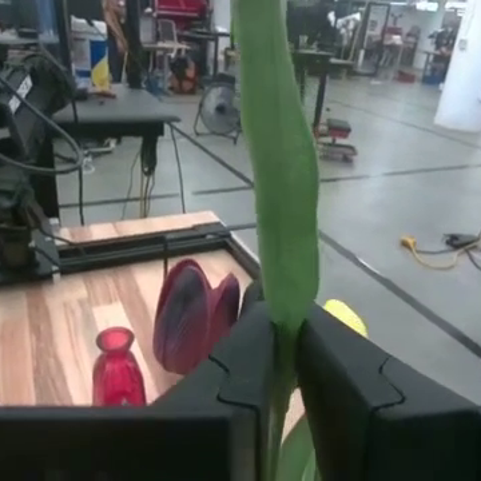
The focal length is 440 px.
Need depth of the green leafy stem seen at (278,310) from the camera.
0.097 metres
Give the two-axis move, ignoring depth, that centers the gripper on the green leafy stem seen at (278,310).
0.002 metres to the left and 0.007 metres up
